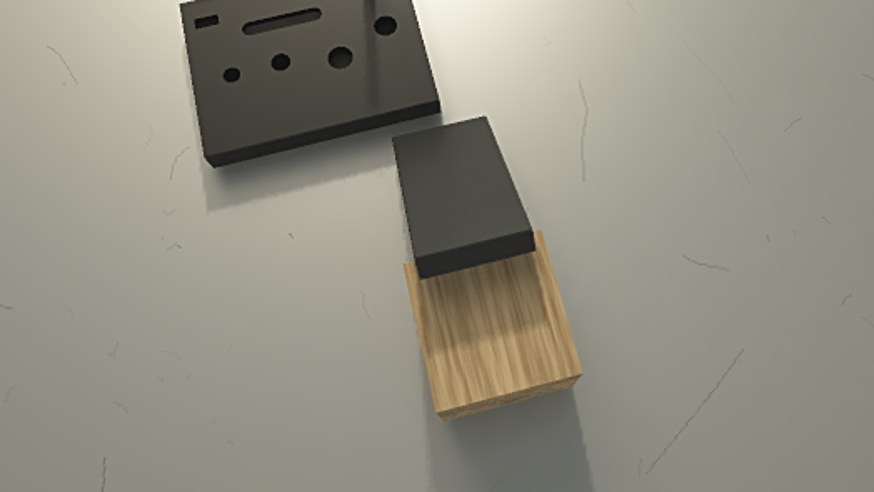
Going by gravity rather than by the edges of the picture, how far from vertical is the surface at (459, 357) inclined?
90°
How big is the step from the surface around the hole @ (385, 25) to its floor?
0.007 m
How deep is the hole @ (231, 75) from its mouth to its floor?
0.006 m
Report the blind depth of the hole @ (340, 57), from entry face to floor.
0.006 m
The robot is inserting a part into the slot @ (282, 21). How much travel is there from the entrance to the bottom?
0.003 m
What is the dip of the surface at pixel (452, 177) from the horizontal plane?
36°
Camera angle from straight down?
17°
